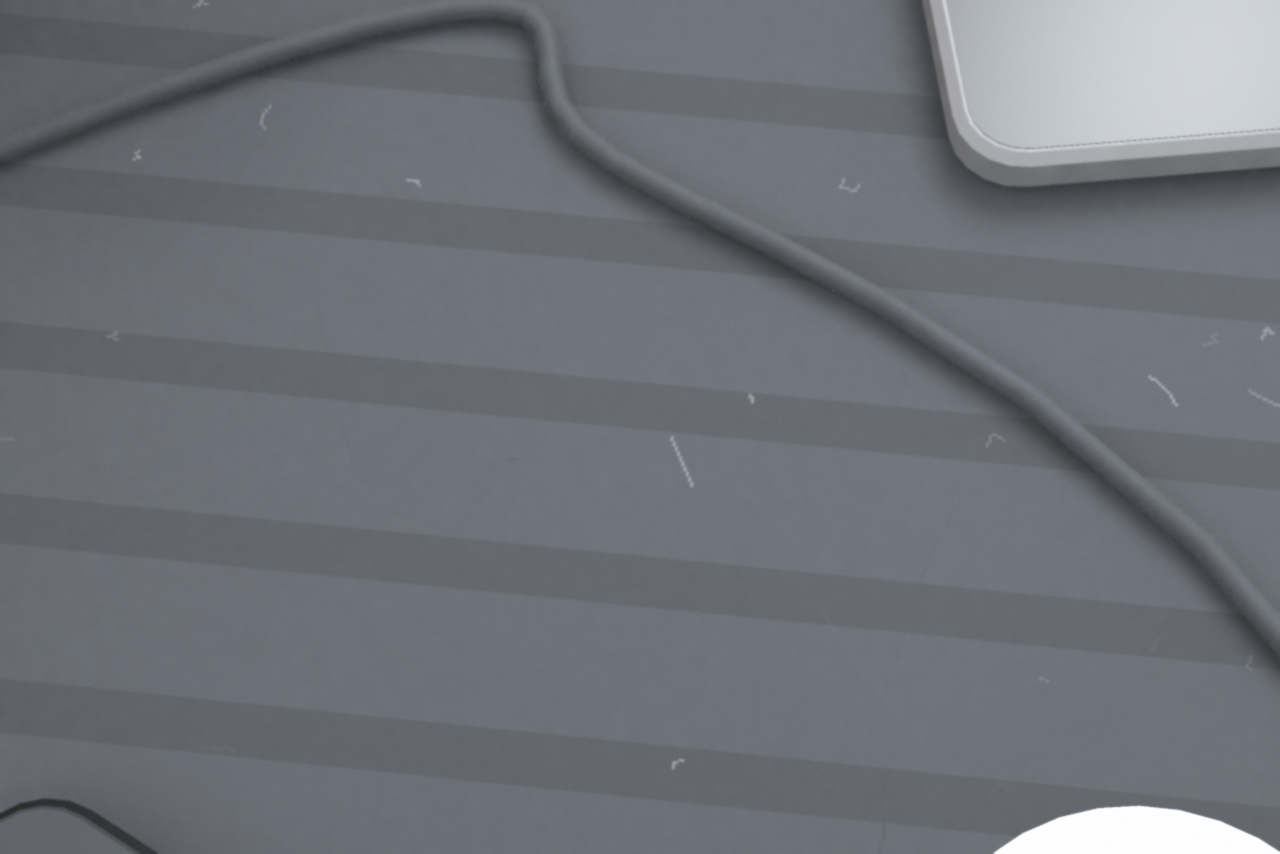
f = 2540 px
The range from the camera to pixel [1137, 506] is 34.0 centimeters.
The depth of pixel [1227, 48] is 36.9 centimeters.
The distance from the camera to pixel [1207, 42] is 36.9 centimeters.
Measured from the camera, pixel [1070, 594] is 33.5 centimeters away.
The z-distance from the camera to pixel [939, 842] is 31.9 centimeters.
